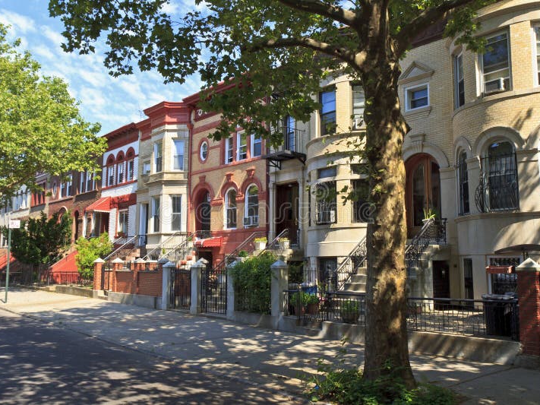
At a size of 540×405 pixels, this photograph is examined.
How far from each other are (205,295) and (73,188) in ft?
84.2

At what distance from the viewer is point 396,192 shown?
264 inches

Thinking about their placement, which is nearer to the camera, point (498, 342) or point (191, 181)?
point (498, 342)

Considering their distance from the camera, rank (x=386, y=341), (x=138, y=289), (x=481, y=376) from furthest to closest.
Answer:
(x=138, y=289)
(x=481, y=376)
(x=386, y=341)

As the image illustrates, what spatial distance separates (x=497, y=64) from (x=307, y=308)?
8.97 m

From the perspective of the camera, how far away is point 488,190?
1350 cm

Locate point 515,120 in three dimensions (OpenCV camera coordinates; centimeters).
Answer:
(674, -225, 1299)

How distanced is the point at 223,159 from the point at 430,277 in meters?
13.7

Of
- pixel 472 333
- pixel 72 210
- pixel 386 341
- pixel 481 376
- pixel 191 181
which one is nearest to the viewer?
pixel 386 341

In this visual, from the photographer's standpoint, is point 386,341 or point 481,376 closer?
point 386,341

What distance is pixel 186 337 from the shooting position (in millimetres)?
11758

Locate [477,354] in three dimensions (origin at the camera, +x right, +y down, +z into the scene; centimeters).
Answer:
(386, 283, 880)

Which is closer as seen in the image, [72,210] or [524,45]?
[524,45]

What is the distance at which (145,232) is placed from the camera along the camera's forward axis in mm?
29171

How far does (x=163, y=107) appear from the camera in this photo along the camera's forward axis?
89.4 feet

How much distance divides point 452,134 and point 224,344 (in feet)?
33.0

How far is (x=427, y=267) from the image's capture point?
1363 centimetres

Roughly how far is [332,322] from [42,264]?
21.6m

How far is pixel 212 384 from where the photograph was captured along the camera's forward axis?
770 cm

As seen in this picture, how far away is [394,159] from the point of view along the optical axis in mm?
6778

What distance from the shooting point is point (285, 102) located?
32.9ft

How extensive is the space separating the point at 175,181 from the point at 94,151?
461 cm

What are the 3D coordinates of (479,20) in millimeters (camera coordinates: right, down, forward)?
(6186, -5356, 13960)
